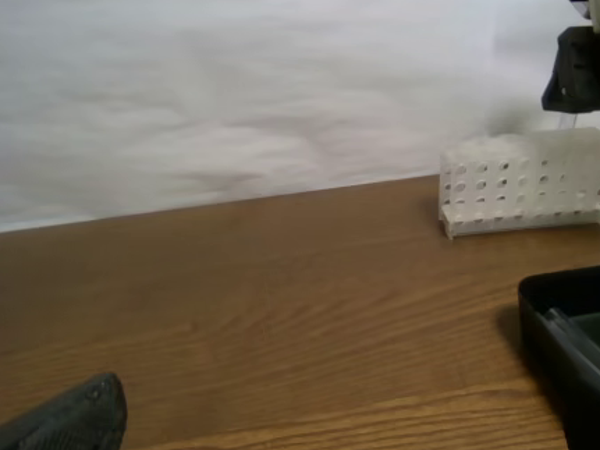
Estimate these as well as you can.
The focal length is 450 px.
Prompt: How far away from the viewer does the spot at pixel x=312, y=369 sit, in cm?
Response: 34.3

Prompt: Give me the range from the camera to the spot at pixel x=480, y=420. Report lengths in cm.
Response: 28.0

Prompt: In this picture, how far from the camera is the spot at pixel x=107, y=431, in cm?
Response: 9.5

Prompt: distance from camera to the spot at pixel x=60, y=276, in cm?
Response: 52.0

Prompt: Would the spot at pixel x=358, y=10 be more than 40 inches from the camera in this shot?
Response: Nope.

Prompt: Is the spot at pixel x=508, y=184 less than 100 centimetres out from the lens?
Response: Yep.

